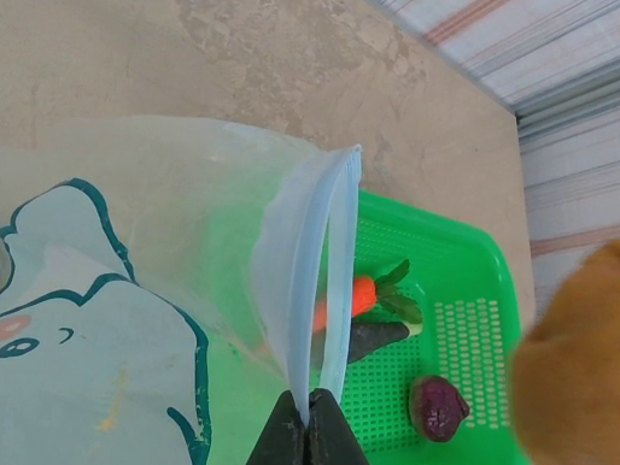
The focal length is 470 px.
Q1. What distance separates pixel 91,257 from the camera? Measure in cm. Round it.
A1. It's roughly 30 cm from the lens.

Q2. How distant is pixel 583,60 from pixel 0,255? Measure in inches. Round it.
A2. ~34 in

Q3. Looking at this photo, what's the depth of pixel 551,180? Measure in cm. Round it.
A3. Roughly 86 cm.

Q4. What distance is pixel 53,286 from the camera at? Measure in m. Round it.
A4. Its depth is about 0.28 m.

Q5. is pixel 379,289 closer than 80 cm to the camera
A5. Yep.

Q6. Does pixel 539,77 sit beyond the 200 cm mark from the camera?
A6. Nope.

